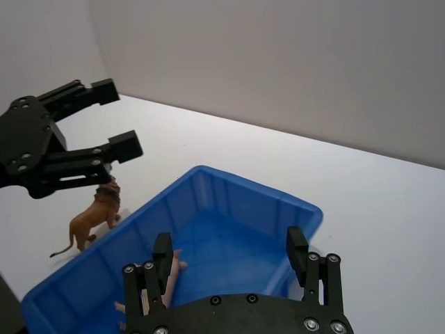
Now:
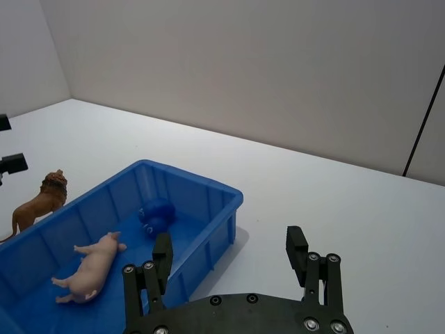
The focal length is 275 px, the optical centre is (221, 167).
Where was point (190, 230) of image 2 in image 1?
[255, 248]
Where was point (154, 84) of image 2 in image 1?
[202, 78]
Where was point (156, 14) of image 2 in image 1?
[207, 1]
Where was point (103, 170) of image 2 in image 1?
[154, 173]
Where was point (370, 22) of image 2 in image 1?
out of view
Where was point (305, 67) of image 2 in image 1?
[386, 54]
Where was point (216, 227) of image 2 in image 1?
hidden
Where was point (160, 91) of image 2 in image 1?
[208, 85]
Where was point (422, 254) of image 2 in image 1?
out of view
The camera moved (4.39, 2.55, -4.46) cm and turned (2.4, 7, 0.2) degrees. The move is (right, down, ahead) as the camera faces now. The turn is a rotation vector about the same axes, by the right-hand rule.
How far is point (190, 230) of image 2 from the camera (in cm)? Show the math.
Match in image 1: (255, 248)
Lens distortion: small
Without the rotation = (255, 248) rotated by (-2.4, -7, -0.2) degrees = (222, 260)
Disparity in x = 222 - 190 = 32 px
Pixels from centre = 222 - 221 = 1 px
Depth = (focal length × move right - pixels from centre × move ahead) / disparity = (275 × 4.39 - 1 × (-4.46)) / 32 = (1207.25 - (-4.46)) / 32 = 1211.71 / 32 = 37.9 cm
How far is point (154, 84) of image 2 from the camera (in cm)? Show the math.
Match in image 1: (202, 78)
Lens distortion: small
Without the rotation = (202, 78) rotated by (-2.4, -7, -0.2) degrees = (168, 89)
Disparity in x = 168 - 154 = 14 px
Pixels from centre = 168 - 221 = -53 px
Depth = (focal length × move right - pixels from centre × move ahead) / disparity = (275 × 4.39 - (-53) × (-4.46)) / 14 = (1207.25 - 236.38) / 14 = 970.87 / 14 = 69.3 cm
